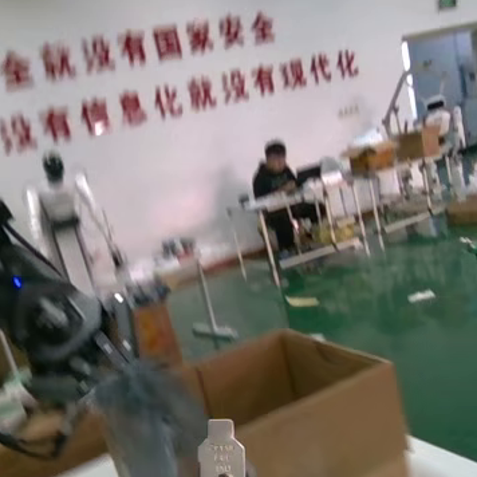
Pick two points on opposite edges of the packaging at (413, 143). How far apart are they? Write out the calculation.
Actual size: about 36.1 cm
Opposite edges: (397, 145), (438, 141)
Size in the image = sqrt((438 - 397)^2 + (145 - 141)^2) = 41 px
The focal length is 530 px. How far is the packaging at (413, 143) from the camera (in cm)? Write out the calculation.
Distance from the camera = focal length * actual size / size in the image = 530 * 36.1 / 41 = 466.7 cm
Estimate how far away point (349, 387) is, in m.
0.575
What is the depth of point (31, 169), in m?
4.699
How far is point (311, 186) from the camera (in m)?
4.471
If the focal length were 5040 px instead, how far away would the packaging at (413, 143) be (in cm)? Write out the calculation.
Distance from the camera = focal length * actual size / size in the image = 5040 * 36.1 / 41 = 4437.7 cm
